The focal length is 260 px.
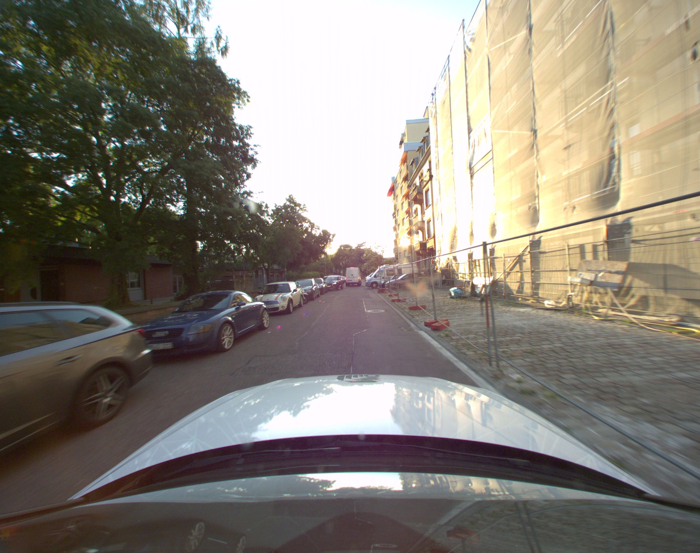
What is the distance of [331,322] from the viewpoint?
890cm

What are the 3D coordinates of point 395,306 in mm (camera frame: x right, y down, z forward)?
(2202, 1422, 12735)

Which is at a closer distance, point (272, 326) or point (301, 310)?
point (272, 326)

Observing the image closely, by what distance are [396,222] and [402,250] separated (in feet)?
23.9

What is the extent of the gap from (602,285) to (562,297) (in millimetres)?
1877

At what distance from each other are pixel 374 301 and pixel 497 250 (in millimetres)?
6993

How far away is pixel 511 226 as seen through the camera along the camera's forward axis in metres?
14.2

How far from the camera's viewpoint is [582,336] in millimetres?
5220

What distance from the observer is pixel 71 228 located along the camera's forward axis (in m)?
11.7

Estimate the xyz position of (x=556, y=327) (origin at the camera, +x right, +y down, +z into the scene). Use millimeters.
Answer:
(4934, 1197, 6195)

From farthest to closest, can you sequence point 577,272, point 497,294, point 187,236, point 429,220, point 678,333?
point 429,220 > point 187,236 > point 497,294 > point 577,272 > point 678,333

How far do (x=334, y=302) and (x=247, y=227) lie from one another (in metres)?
7.37

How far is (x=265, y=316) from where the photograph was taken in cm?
828

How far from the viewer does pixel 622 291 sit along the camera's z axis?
8.63 metres

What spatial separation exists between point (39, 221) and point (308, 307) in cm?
1024

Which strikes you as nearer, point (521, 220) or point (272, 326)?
point (272, 326)

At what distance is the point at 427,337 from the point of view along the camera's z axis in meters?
6.46

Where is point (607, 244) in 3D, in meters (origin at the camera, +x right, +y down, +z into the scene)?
(6.91, -0.85, 6.94)

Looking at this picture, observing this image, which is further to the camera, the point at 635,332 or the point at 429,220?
the point at 429,220

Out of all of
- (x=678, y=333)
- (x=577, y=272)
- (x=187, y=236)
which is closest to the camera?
(x=678, y=333)

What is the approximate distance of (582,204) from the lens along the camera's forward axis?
9.14 meters

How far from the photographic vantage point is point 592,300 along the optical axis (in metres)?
7.58

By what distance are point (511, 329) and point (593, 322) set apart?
77.3 inches
